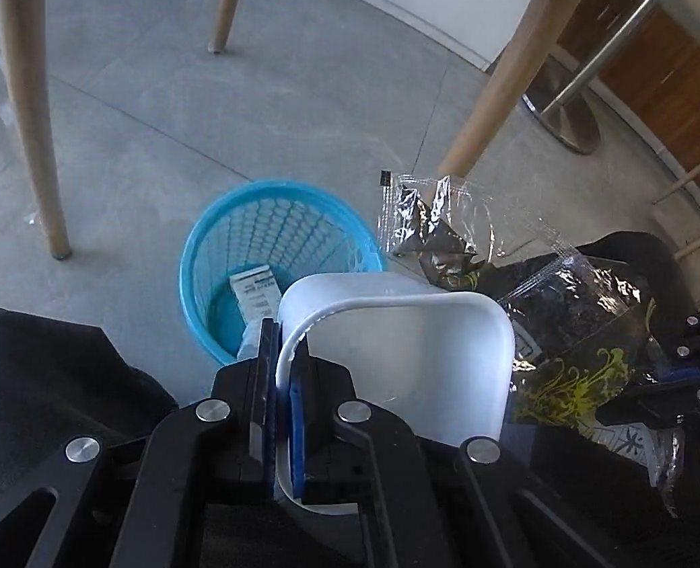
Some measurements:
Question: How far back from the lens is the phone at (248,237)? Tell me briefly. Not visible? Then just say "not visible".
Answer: not visible

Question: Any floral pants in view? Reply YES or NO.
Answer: NO

